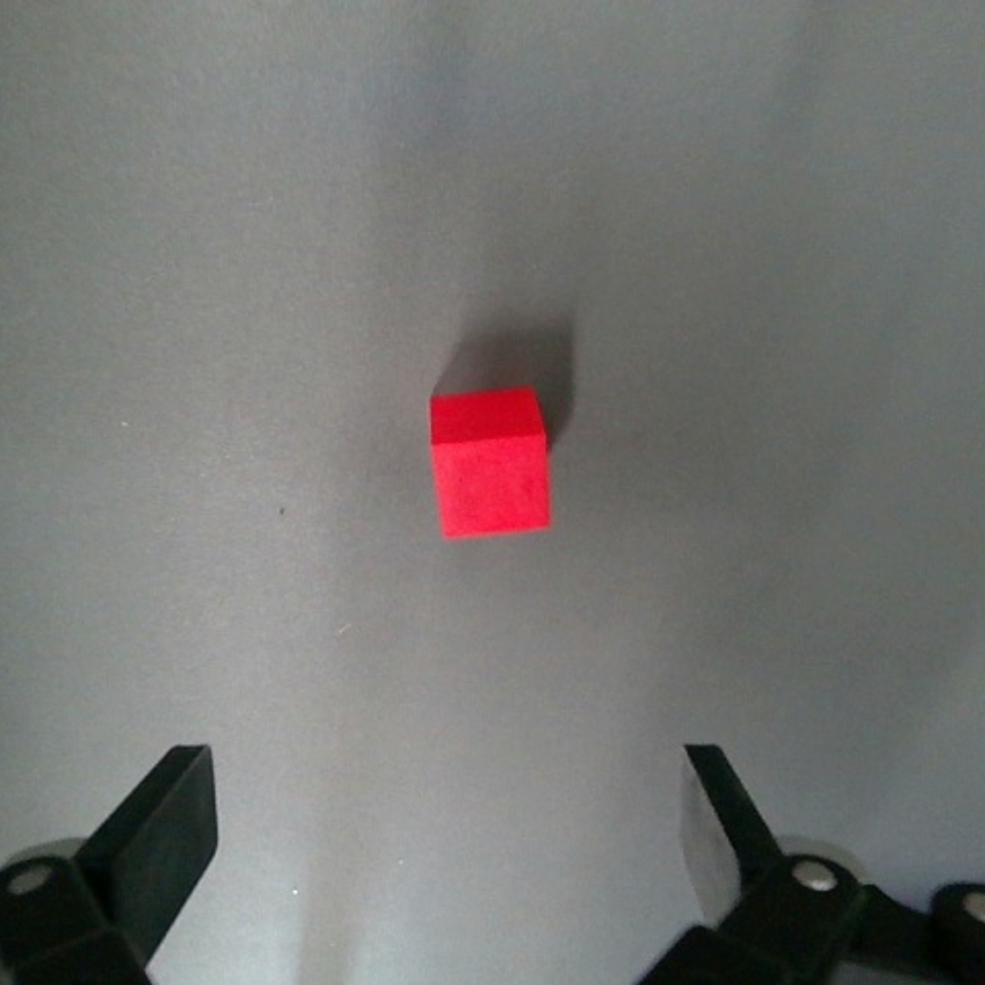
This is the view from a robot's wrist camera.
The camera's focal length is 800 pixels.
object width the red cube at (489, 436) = 3.5 centimetres
